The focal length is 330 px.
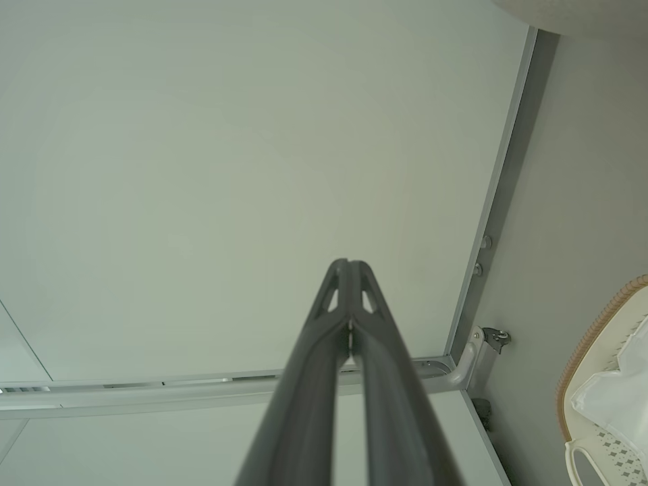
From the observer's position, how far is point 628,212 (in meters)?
0.48

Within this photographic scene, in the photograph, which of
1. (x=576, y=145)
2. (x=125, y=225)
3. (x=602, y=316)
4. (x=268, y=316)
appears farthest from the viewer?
(x=268, y=316)

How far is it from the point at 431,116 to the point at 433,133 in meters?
0.03

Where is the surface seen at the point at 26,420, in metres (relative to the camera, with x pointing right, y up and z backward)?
(-0.756, -0.453, -0.838)

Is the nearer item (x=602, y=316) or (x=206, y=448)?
(x=602, y=316)

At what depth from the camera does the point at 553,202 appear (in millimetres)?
641

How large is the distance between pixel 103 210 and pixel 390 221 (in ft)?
2.02

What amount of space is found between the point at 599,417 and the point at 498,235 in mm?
500

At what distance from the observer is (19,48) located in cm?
54.9

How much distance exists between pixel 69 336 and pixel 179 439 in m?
0.40

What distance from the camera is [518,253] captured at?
0.75m

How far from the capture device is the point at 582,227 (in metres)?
0.57

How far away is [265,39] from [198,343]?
0.75m

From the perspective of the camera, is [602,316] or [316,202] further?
[316,202]

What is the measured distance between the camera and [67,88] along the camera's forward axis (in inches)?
23.07

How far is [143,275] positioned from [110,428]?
40.3cm

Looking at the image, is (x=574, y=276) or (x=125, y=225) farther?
(x=125, y=225)

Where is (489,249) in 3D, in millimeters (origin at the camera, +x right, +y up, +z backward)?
(448, -18, -878)

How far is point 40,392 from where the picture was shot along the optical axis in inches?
35.17

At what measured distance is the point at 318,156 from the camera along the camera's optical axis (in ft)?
2.23

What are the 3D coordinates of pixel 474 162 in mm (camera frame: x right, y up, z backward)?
(325, 174, -696)

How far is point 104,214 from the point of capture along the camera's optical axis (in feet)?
2.32

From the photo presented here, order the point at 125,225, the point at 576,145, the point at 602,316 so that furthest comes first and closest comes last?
the point at 125,225 → the point at 576,145 → the point at 602,316
